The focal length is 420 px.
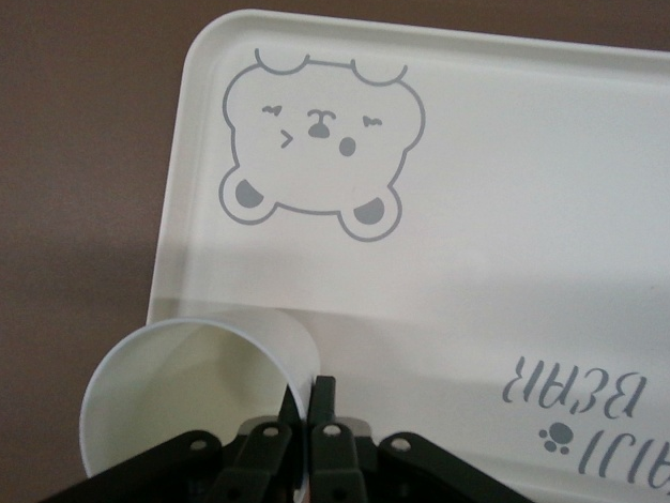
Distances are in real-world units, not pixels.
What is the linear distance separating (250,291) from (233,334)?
0.023m

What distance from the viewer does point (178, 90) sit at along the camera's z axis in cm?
22.2

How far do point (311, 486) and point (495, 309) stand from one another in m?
0.144

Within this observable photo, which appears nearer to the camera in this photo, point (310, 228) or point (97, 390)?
point (97, 390)

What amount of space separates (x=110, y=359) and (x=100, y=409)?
0.062ft

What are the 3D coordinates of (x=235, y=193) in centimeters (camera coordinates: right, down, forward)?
(-5.1, -3.0, 21.5)

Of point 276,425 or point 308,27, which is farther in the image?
point 308,27

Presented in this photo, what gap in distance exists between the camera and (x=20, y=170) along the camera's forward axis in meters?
0.229

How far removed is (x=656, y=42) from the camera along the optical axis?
0.202m

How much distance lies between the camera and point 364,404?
8.15 inches

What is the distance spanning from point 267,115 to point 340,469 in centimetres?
17.4

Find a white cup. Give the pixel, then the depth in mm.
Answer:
(183, 382), 182 mm

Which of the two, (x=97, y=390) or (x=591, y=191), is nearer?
(x=97, y=390)

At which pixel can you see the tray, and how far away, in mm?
[505,210], 203 mm

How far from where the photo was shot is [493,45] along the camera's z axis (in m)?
0.200

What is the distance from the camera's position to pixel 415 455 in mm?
104

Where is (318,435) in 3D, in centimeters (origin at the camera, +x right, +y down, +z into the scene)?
(-0.5, 5.2, 11.6)

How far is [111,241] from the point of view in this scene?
224 mm

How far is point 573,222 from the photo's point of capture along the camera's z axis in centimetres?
20.1
